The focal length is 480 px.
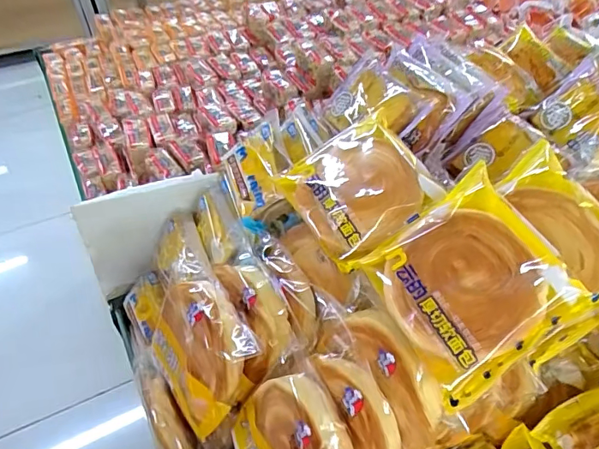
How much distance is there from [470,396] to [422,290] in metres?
0.089

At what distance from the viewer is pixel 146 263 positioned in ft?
2.112

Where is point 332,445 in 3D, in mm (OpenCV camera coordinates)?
(26, 177, 383)

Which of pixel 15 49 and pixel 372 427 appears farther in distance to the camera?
pixel 15 49

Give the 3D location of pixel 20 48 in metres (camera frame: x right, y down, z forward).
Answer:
(-0.902, -0.572, 1.607)

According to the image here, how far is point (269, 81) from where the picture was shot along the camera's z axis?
2.354ft

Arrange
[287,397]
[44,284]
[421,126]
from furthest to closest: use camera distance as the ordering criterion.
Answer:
1. [44,284]
2. [421,126]
3. [287,397]

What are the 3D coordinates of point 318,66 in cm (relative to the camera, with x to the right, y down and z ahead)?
(2.7, -22.3, 67.3)

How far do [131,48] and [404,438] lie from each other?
2.607ft

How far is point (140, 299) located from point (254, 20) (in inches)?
20.03

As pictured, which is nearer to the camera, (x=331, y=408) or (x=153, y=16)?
(x=331, y=408)

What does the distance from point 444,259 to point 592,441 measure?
0.613 feet

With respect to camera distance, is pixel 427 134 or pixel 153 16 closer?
pixel 427 134

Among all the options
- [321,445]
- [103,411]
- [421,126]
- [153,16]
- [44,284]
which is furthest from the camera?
[44,284]

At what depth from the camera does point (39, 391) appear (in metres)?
1.770

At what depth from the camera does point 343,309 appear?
1.498 ft

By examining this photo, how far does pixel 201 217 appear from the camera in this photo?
61.9cm

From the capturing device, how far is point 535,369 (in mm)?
400

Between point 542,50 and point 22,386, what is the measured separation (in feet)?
6.325

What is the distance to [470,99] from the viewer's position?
51.4 cm

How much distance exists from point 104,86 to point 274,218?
553 millimetres

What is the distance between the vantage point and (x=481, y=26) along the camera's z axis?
74.0 centimetres

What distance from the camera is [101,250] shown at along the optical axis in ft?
1.998
